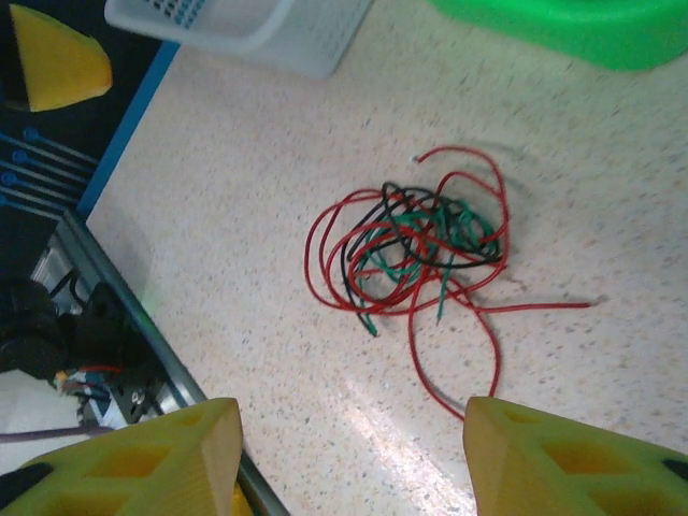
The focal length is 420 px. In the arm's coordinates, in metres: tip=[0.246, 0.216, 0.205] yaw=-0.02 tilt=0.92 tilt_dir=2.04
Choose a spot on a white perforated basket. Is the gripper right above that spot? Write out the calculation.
White perforated basket: at (302, 37)
Where the gripper would land: (524, 407)
Error right in the image ≈ -0.118 m
Error up in the image ≈ 0.287 m
Image right, in the arm's axes = (cos(yaw), sin(yaw)) = (cos(-0.02), sin(-0.02)) = (1.000, -0.020)
Image up, in the arm's axes = (-sin(yaw), cos(yaw)) = (0.020, 1.000)
Move = error right * image right + error up * image up = -0.118 * (1.000, -0.020) + 0.287 * (0.020, 1.000) = (-0.112, 0.289) m
Target = tip + move = (0.246, 0.216) + (-0.112, 0.289) = (0.134, 0.505) m
Length of the move = sqrt((-0.112)^2 + 0.289^2) = 0.310 m
Lined up (within 0.02 m)? 0.310 >= 0.02, so no
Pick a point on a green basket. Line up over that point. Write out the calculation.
Green basket: at (560, 26)
Where the gripper would land: (524, 407)
Error right in the image ≈ 0.058 m
Error up in the image ≈ 0.172 m
Image right, in the arm's axes = (cos(yaw), sin(yaw)) = (cos(-0.02), sin(-0.02)) = (1.000, -0.020)
Image up, in the arm's axes = (-sin(yaw), cos(yaw)) = (0.020, 1.000)
Move = error right * image right + error up * image up = 0.058 * (1.000, -0.020) + 0.172 * (0.020, 1.000) = (0.061, 0.171) m
Target = tip + move = (0.246, 0.216) + (0.061, 0.171) = (0.307, 0.387) m
Length of the move = sqrt(0.061^2 + 0.171^2) = 0.182 m
Lined up already (within 0.02 m)? 0.182 >= 0.02, so no
